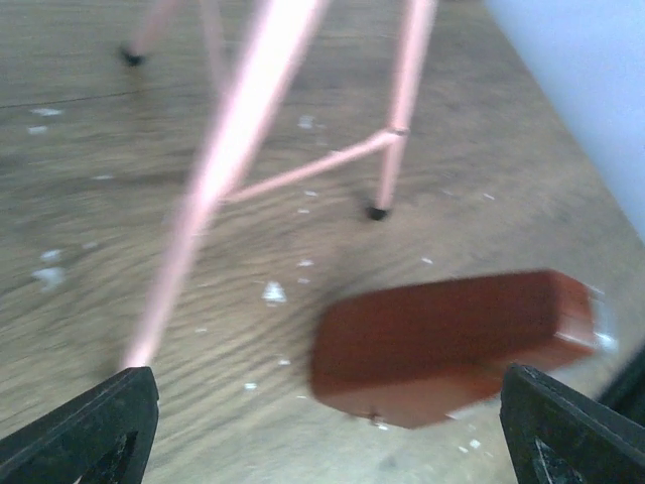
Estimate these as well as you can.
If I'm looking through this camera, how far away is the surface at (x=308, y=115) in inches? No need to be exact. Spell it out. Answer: seventeen inches
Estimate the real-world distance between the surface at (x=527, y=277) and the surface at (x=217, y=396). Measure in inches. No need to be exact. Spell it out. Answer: nine inches
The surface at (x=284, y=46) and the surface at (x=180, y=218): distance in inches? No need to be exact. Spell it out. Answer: three inches
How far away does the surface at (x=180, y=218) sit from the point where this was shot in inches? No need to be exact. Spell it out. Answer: seven inches
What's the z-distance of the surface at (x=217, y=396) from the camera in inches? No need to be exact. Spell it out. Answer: eleven inches
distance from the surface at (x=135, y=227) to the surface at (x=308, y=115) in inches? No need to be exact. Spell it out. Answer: nine inches
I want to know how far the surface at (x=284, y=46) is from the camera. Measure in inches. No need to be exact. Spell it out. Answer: five inches
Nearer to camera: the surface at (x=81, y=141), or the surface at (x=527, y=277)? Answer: the surface at (x=527, y=277)
